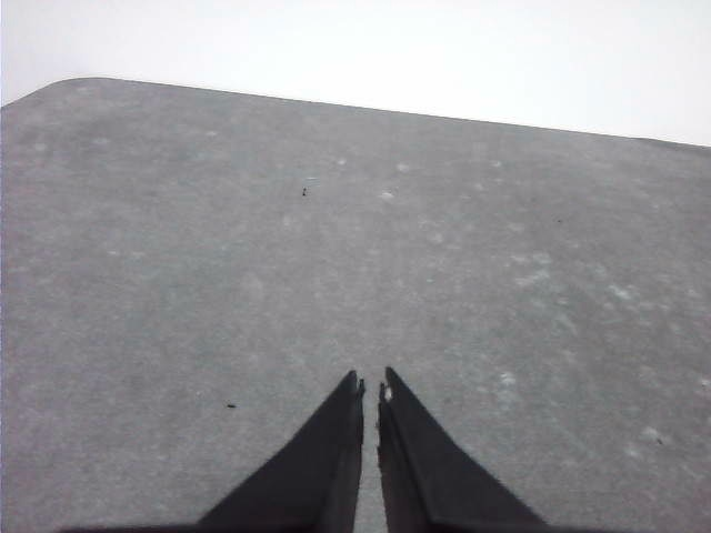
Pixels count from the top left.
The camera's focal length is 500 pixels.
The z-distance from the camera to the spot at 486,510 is 7.1 cm.
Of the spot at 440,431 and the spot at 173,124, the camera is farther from the spot at 173,124.
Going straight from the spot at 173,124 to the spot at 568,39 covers 50.4 cm.
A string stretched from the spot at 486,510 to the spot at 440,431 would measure 2.2 cm.
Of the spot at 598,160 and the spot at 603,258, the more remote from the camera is the spot at 598,160.
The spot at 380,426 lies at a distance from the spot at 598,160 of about 61.6 cm.
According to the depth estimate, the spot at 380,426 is 10.5 cm from the camera.
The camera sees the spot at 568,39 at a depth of 65.8 cm.
